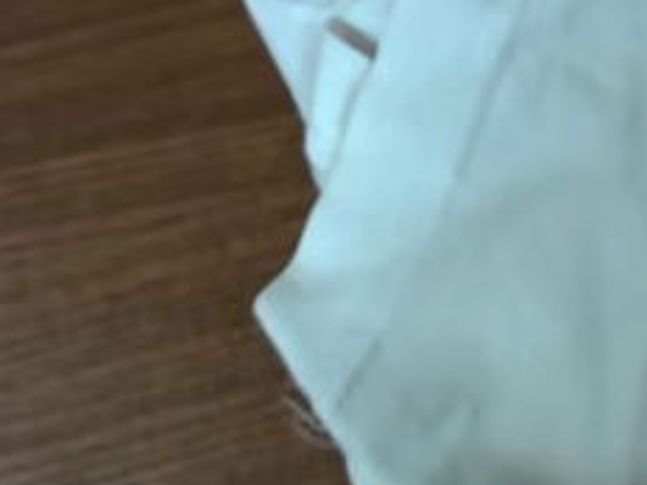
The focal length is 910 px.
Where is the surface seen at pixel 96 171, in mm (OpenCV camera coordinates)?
(-42, -13, 182)

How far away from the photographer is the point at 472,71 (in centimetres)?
14.9

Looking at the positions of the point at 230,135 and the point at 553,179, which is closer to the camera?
the point at 553,179

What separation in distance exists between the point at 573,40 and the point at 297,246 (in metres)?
0.061

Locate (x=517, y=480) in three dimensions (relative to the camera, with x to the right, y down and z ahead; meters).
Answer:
(0.030, 0.037, 0.137)

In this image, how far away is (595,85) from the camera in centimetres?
14.5

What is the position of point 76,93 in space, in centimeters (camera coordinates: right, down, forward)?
(-4.7, -2.9, 18.8)

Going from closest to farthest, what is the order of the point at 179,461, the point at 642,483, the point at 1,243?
the point at 642,483, the point at 179,461, the point at 1,243

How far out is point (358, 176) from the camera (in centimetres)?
15.5

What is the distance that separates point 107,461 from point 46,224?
0.154ft

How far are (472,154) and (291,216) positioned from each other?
3.9cm

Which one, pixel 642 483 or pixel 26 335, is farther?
pixel 26 335

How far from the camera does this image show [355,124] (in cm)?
15.8

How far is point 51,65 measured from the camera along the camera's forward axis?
192 millimetres

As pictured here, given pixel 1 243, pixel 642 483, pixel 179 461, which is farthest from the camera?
pixel 1 243

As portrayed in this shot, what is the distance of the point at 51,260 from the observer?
177 mm

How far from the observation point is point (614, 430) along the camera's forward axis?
0.135 meters

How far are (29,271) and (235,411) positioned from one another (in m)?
0.048

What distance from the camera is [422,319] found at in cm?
14.7

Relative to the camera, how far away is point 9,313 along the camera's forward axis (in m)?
0.175

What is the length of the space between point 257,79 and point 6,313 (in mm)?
63

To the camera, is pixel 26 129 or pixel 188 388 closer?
pixel 188 388
